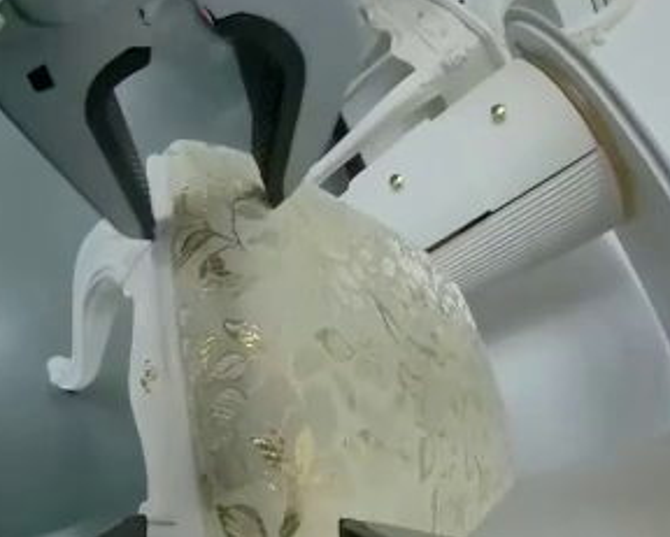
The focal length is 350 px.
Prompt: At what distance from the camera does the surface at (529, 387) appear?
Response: About 960 millimetres.

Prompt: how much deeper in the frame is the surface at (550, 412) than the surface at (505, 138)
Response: About 247 millimetres.

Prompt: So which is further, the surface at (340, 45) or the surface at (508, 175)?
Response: The surface at (508, 175).

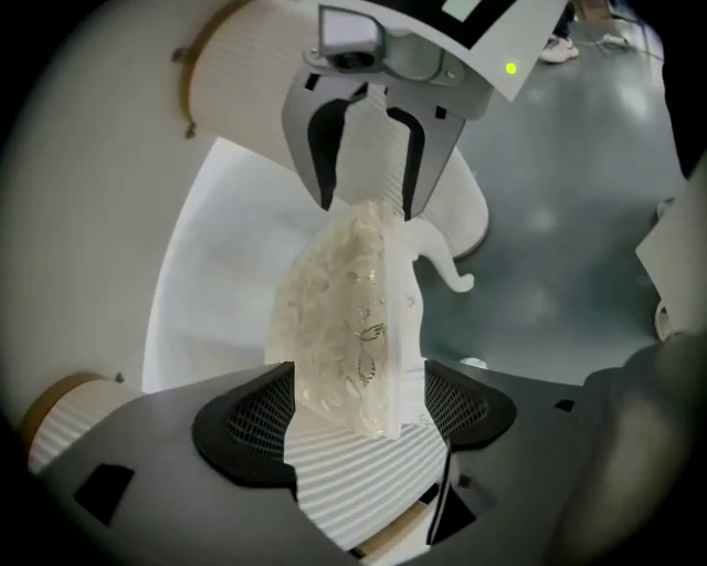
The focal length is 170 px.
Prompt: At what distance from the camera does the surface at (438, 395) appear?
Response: About 69 millimetres.

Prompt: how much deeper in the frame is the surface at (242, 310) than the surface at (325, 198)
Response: About 314 millimetres.

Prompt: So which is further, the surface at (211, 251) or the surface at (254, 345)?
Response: The surface at (254, 345).

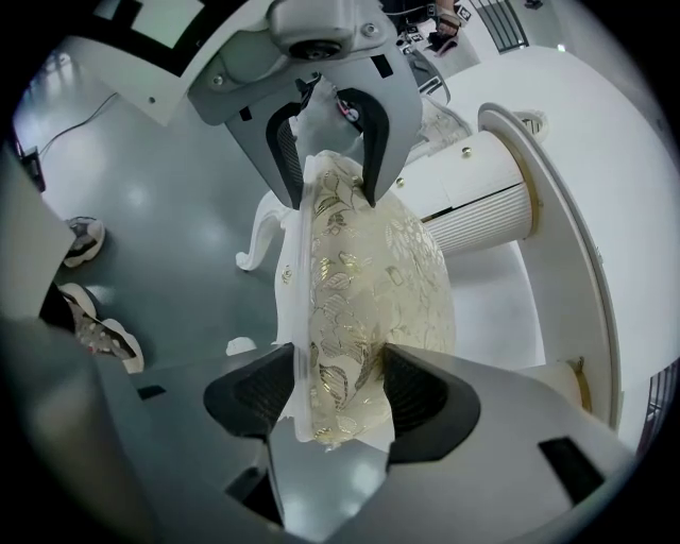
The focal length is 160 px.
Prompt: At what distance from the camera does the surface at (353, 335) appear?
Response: About 82 millimetres.

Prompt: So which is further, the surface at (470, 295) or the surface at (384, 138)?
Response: The surface at (470, 295).

